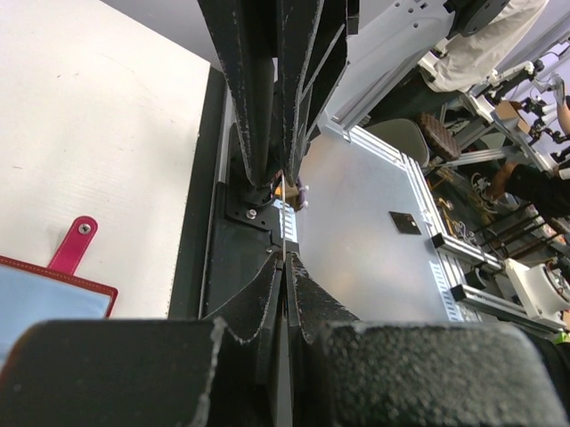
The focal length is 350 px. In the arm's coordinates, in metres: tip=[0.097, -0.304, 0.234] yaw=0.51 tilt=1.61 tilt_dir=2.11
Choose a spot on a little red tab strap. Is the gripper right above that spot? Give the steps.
Little red tab strap: pixel (66, 260)
Spot straight below the gripper: (127, 387)
Gap right in the image ≈ -0.083 m
Gap up in the image ≈ 0.091 m
Image right, in the arm's axes = (cos(yaw), sin(yaw)) = (cos(0.51), sin(0.51)) = (0.873, 0.488)
Image up, in the arm's axes = (-sin(yaw), cos(yaw)) = (-0.488, 0.873)
Move = gap right × image right + gap up × image up = -0.083 × (0.873, 0.488) + 0.091 × (-0.488, 0.873) = (-0.117, 0.039) m
Goal = tip + move = (0.097, -0.304) + (-0.117, 0.039) = (-0.020, -0.265) m
Length of the move = √((-0.117)² + 0.039²) = 0.123 m
Lined up (within 0.02 m)? 0.123 ≥ 0.02, so no
